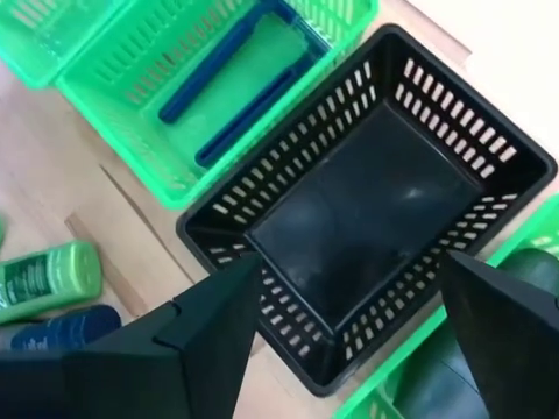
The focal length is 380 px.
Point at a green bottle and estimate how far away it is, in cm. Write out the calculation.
Position in the image: (39, 283)
Endpoints: (17, 260), (33, 316)
Size in pixels = √((33 − 17)² + (316 − 260)²) = 58 px
Physical size ≈ 3.6 cm
Distance from the camera = focal length × physical size ÷ size in pixels = 380 × 3.6 ÷ 58 = 23.6 cm
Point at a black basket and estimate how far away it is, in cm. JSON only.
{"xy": [388, 178], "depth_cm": 23.4}
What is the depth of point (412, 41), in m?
0.190
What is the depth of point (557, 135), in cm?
22.7
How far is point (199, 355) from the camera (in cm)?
6.5
